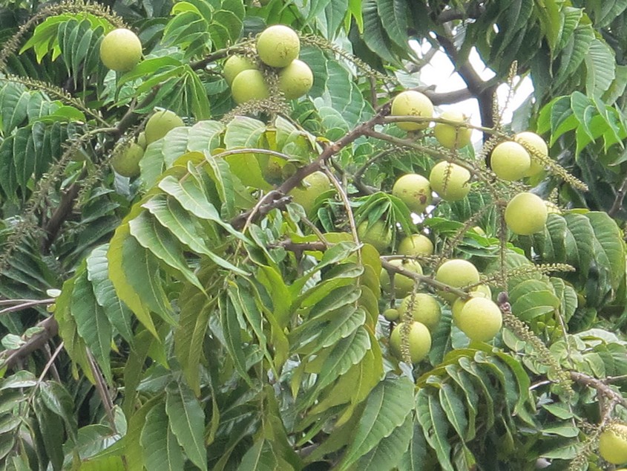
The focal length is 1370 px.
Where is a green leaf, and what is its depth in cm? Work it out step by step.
Location: (92, 323)
Edges: (77, 277), (110, 380)
Apparent span = √((110 - 77)² + (380 - 277)²) = 108 px
Physical span ≈ 10.5 cm
Distance from the camera = focal length × physical span / apparent span = 1370 × 10.5 / 108 = 133.2 cm
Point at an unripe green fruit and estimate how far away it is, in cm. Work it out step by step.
Location: (532, 146)
Edges: (527, 131), (539, 172)
Apparent span = √((539 - 527)² + (172 - 131)²) = 43 px
Physical span ≈ 4.5 cm
Distance from the camera = focal length × physical span / apparent span = 1370 × 4.5 / 43 = 143.4 cm
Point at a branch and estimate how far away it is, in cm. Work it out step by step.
Location: (320, 160)
Edges: (234, 226), (389, 107)
Apparent span = √((389 - 234)² + (226 - 107)²) = 195 px
Physical span ≈ 19.8 cm
Distance from the camera = focal length × physical span / apparent span = 1370 × 19.8 / 195 = 139.1 cm
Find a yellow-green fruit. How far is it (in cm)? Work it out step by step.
Location: (480, 319)
Edges: (456, 317), (502, 322)
Apparent span = √((502 - 456)² + (322 - 317)²) = 46 px
Physical span ≈ 4.9 cm
Distance from the camera = focal length × physical span / apparent span = 1370 × 4.9 / 46 = 145.9 cm
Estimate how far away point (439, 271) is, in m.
1.48
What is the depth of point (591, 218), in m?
1.83
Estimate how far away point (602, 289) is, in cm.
185.9
